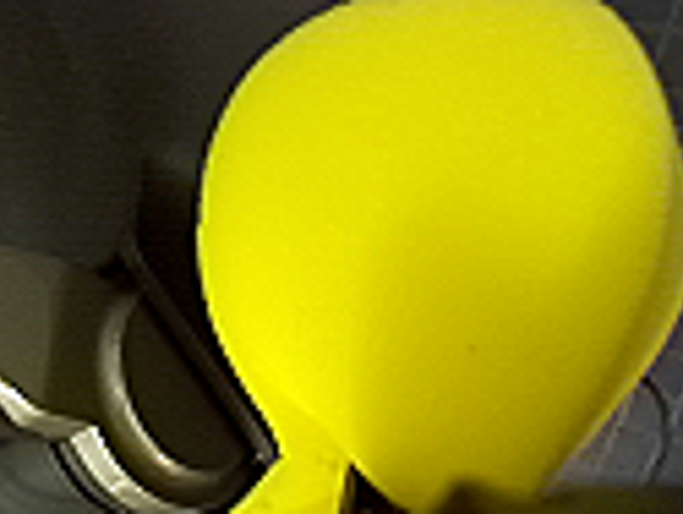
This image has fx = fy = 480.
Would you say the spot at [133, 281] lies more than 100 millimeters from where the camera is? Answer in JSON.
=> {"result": true}
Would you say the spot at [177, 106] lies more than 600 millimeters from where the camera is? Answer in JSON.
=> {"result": false}
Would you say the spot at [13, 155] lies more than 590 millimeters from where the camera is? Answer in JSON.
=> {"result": false}
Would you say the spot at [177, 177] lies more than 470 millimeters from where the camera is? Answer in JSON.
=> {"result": false}
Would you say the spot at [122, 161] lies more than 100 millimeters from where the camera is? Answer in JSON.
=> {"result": true}
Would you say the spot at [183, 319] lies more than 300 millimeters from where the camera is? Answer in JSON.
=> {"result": false}
